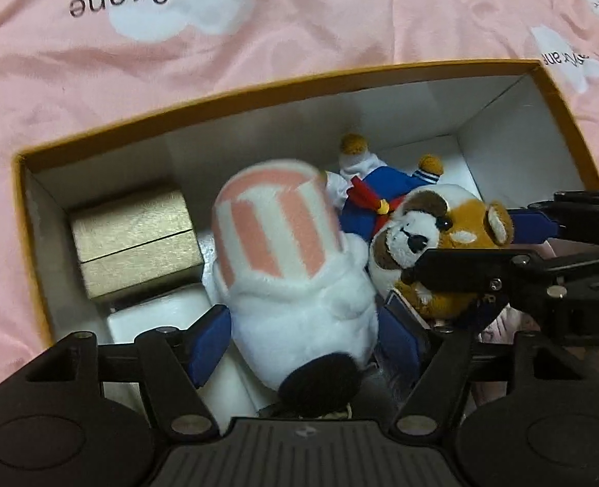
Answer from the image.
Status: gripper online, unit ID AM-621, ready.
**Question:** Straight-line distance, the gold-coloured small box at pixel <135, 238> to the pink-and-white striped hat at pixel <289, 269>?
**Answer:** 0.075 meters

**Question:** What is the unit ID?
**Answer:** It's AM-621.

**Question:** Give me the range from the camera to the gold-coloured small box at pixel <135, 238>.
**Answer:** 0.164 meters

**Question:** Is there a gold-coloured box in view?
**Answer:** Yes, a small gold-coloured box is in view.

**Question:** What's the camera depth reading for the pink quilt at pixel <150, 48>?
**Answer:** 0.244 meters

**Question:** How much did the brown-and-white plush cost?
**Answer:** I can't tell from the photo.

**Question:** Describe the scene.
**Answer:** An open box with a brownish-yellow rim sits on pink fabric. Inside are a white plush with a pink-and-white striped top, a brown-and-white plush animal in a blue outfit, a gold-coloured box and some white items. Black gripper parts with blue pads reach in from the edges of the view.

